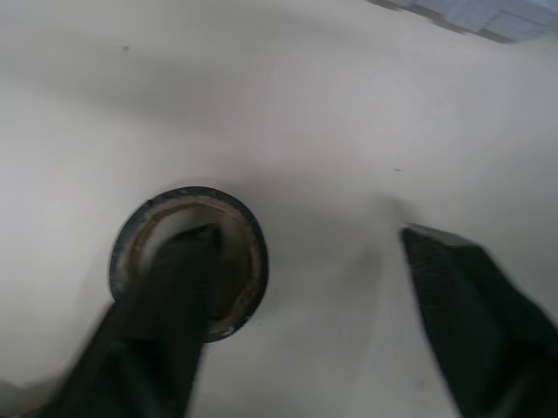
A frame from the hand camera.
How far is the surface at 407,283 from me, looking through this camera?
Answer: approximately 10.3cm
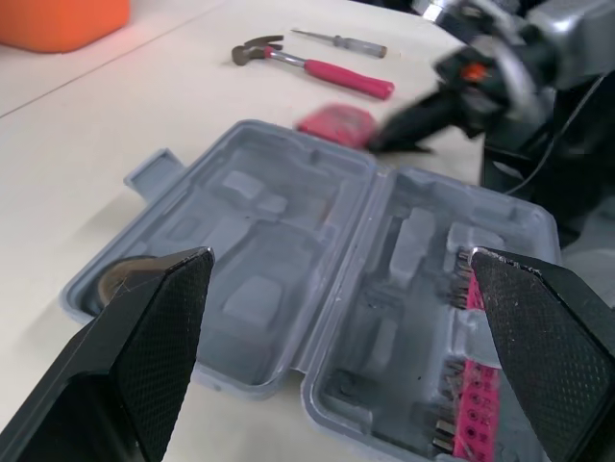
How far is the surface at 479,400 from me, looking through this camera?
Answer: approximately 17.1cm
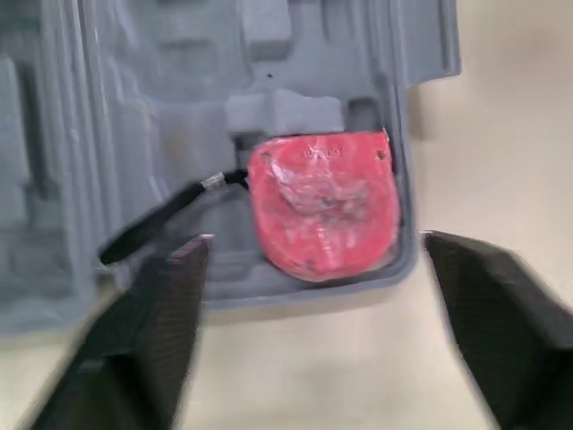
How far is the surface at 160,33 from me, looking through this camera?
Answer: approximately 14.9cm
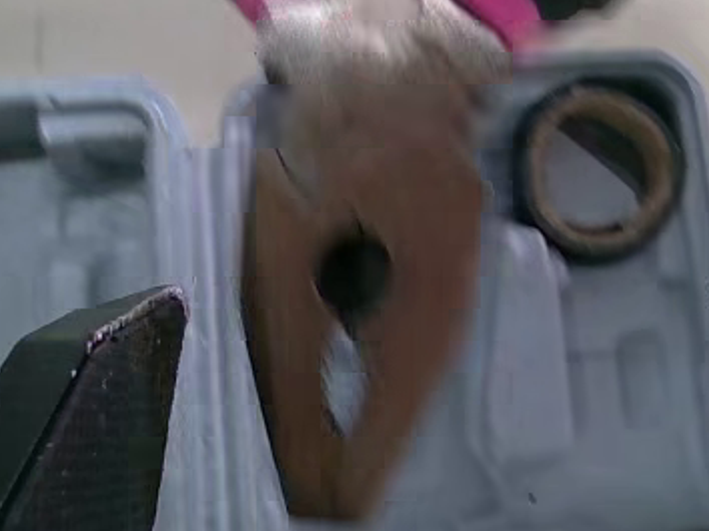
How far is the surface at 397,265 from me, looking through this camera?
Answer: approximately 8.8cm
